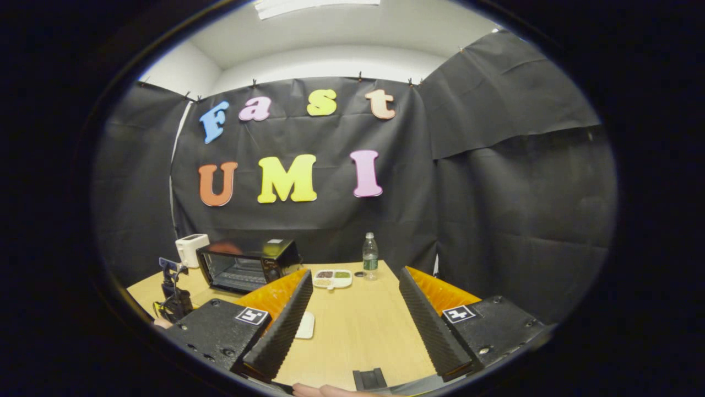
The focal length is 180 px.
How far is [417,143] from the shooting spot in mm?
1031

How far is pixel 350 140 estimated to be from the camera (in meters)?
1.003

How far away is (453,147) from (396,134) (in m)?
0.361

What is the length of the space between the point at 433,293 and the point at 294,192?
946 mm

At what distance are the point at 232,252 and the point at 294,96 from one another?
3.712 feet

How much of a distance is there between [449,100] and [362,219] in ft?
3.202

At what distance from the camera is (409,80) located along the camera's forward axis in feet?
3.602

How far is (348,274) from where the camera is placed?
68.1cm

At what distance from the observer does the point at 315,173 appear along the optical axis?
0.975 meters

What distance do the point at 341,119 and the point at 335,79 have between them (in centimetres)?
45.0

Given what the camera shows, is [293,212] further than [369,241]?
Yes

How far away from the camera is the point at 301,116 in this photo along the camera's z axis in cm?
97.6

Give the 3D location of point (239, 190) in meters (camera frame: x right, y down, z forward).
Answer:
(-0.683, -0.074, 0.892)

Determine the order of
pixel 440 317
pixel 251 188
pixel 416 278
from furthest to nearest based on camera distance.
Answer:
pixel 251 188, pixel 416 278, pixel 440 317

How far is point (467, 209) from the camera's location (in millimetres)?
745

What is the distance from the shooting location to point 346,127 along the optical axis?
1005 millimetres

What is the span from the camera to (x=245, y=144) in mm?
904

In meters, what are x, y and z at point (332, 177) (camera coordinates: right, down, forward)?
(-0.123, -0.154, 0.980)

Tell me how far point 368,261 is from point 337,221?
1.230 feet

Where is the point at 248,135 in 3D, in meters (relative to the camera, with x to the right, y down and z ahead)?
(-0.670, -0.471, 0.907)

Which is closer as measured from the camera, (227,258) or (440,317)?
(440,317)

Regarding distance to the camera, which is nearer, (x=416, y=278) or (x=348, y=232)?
(x=416, y=278)

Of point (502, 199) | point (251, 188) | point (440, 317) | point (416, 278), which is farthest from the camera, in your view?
point (251, 188)
